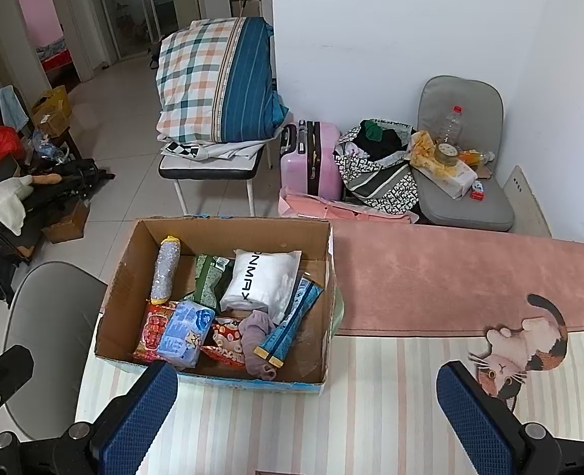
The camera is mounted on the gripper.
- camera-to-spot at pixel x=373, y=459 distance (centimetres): 36.9
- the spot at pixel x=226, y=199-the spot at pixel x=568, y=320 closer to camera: spot at pixel x=568, y=320
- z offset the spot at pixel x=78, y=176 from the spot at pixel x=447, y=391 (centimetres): 149.0
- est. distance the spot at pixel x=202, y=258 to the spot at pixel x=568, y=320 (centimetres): 77.7
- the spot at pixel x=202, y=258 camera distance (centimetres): 53.7
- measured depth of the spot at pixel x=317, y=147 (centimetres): 115.2
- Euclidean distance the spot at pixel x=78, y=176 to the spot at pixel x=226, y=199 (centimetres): 97.5
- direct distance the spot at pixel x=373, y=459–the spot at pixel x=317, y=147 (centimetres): 102.9
